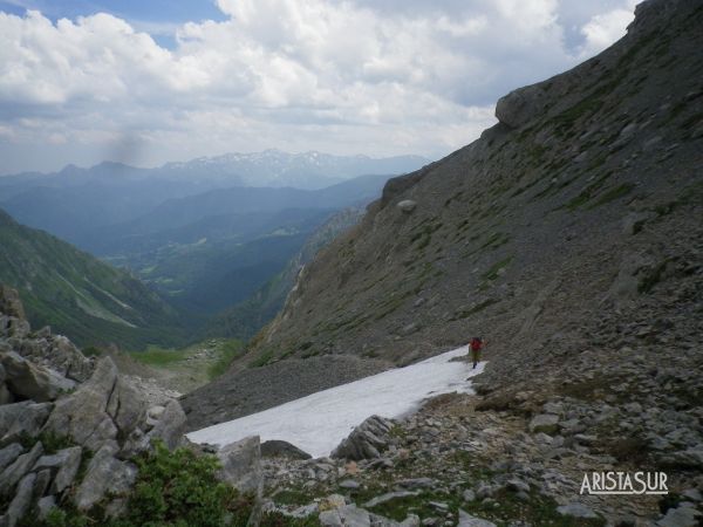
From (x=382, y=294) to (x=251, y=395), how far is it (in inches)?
993

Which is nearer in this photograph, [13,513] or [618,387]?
[13,513]

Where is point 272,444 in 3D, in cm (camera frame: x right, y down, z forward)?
(-374, 856, 2289)

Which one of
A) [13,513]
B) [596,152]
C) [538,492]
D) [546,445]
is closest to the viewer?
[13,513]

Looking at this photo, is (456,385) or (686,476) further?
(456,385)

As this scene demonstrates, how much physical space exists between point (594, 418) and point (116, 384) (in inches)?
602

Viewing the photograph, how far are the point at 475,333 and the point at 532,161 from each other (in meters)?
47.6

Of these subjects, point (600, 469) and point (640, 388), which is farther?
point (640, 388)

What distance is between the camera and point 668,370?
52.5ft

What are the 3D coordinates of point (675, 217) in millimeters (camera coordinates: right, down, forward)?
(20550, -2936, 30719)

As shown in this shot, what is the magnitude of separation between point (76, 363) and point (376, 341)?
28.7 metres

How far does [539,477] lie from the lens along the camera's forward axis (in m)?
13.1

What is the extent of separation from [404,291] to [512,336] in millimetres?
30008

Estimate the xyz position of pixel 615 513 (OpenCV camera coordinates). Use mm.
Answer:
(6078, 5755, 11141)

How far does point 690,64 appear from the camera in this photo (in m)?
61.3

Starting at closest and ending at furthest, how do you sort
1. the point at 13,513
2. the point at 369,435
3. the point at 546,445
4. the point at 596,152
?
the point at 13,513 → the point at 546,445 → the point at 369,435 → the point at 596,152

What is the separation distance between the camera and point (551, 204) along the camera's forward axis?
2266 inches

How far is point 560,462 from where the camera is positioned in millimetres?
13922

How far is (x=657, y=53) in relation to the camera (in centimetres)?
7375

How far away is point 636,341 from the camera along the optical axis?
19328 mm

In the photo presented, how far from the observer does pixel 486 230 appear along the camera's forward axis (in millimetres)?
64625

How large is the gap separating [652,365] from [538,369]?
5295 mm

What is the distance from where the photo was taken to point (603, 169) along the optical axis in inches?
2202
